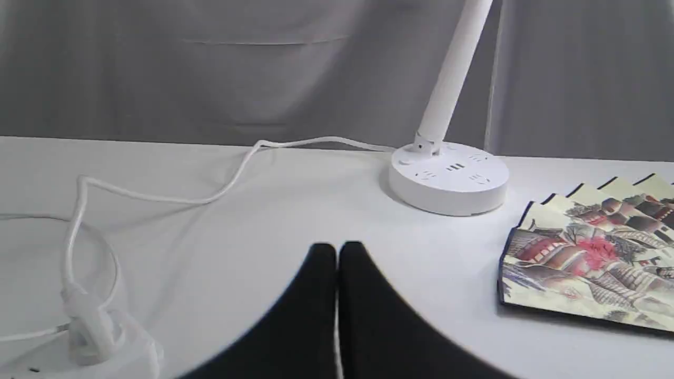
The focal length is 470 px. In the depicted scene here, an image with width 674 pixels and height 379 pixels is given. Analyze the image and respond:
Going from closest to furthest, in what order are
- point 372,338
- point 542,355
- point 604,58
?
point 372,338 → point 542,355 → point 604,58

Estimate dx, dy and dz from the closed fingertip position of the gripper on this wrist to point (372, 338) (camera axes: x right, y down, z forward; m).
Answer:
(0.004, -0.003, -0.049)

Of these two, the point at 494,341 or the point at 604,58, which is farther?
the point at 604,58

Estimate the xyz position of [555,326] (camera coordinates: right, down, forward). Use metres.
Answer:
(0.183, 0.134, 0.389)

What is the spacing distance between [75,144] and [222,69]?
30.02 inches

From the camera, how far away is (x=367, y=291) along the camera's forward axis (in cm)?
8.9

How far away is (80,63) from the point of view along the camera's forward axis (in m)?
1.43

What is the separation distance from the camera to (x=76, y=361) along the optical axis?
30.0 cm

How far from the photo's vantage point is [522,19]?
4.274 ft

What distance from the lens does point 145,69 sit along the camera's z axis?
1422mm

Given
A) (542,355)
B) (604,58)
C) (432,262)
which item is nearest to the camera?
(542,355)

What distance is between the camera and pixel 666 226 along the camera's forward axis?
51.1 centimetres

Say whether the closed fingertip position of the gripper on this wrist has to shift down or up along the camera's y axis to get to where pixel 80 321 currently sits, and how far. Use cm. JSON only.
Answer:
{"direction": "down", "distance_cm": 7.2}

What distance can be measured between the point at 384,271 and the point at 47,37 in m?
1.38

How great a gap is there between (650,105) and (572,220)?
3.602 ft

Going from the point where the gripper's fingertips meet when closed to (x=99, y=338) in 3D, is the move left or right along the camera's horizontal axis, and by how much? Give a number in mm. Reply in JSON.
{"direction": "left", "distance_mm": 148}

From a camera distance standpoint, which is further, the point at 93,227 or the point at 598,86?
the point at 598,86

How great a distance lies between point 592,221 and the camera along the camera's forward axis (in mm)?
524

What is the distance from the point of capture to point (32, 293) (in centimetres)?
40.5

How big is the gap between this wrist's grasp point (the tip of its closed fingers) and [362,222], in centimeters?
40.1

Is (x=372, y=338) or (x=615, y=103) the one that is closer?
(x=372, y=338)

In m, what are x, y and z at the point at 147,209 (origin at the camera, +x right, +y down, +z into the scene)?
(-0.206, 0.054, 0.532)

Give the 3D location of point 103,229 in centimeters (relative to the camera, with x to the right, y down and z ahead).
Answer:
(-23.6, 7.0, 49.4)

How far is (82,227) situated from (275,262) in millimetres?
213

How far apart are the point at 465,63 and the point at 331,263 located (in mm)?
474

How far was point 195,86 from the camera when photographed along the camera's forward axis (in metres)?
1.43

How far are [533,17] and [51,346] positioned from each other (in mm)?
1331
